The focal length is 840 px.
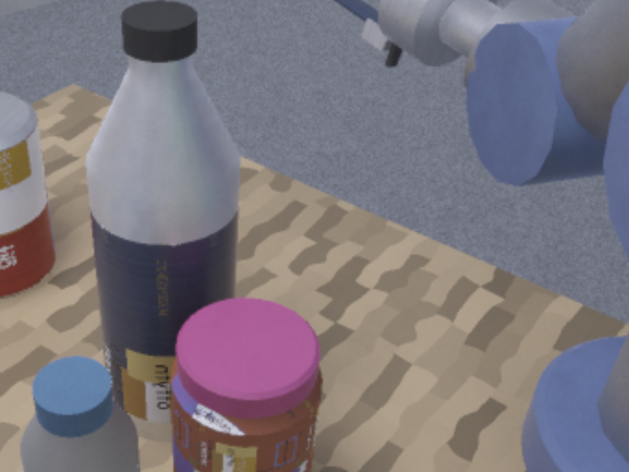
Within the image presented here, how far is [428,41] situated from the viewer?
2.142ft

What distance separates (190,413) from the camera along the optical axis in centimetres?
33.8

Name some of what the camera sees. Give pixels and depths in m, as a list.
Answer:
- jar (244,421): 0.334 m

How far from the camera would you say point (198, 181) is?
0.34m

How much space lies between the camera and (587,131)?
535mm

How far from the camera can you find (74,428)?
30.5 cm

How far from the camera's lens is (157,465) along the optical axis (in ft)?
1.37

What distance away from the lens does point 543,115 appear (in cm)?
53.5
